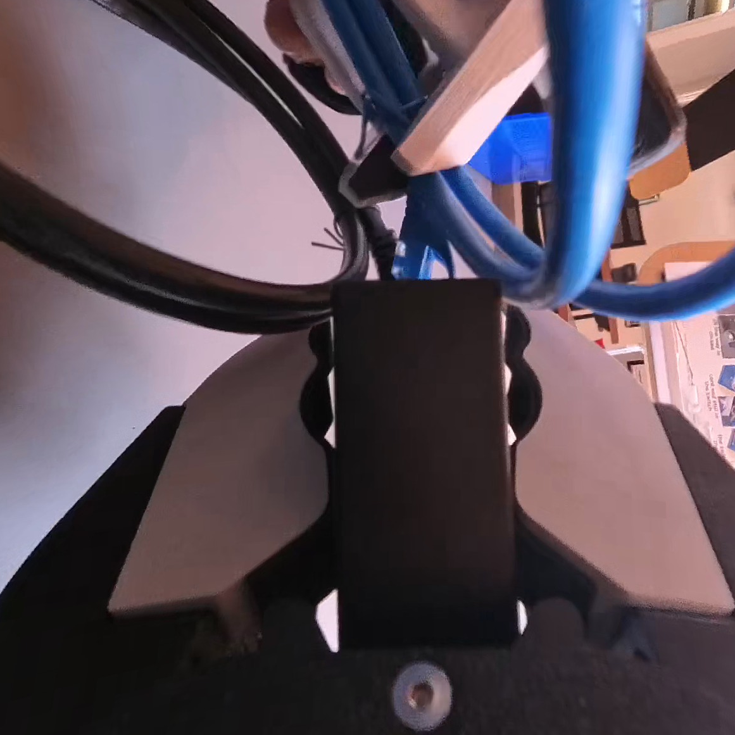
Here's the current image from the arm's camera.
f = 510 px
Distance from camera to the switch near (423, 468): does it exceed 1 inch?
yes
The spot at (417, 420) nearer to the lens than the spot at (318, 66)?
yes
How far away does the spot at (276, 362) sit from the point where this was shot (inches)?
About 4.2 inches.
